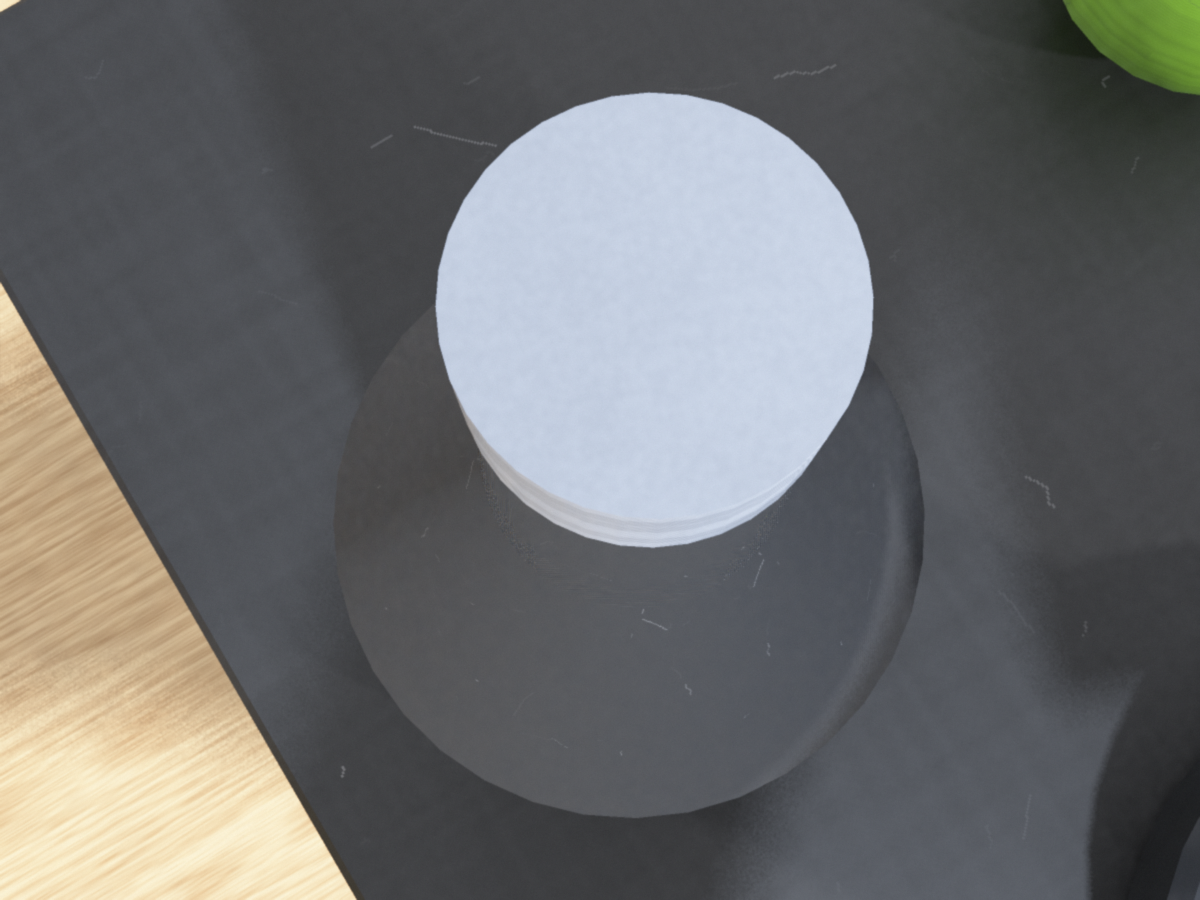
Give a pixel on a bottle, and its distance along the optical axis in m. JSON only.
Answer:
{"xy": [638, 422], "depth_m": 0.128}

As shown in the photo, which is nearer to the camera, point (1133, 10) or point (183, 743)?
point (1133, 10)

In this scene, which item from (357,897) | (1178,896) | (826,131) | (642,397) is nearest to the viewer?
(642,397)

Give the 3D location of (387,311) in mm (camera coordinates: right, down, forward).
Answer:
(-49, -32, 438)

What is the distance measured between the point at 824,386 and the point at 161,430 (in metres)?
0.326

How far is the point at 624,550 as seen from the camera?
0.152 meters

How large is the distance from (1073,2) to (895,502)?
0.225 m

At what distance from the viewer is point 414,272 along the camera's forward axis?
440mm

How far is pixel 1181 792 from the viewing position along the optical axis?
0.410 meters

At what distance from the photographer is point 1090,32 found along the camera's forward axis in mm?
420

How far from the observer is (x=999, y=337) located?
1.435 feet

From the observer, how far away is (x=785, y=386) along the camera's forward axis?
12.9 centimetres

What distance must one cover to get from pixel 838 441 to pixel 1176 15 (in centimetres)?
22.6

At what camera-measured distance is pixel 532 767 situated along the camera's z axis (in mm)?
229

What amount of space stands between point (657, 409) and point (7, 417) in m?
0.985

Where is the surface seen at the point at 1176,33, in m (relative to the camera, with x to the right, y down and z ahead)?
(0.121, -0.088, 0.398)

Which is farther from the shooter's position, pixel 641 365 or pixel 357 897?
pixel 357 897

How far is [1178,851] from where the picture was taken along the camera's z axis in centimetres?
39.0
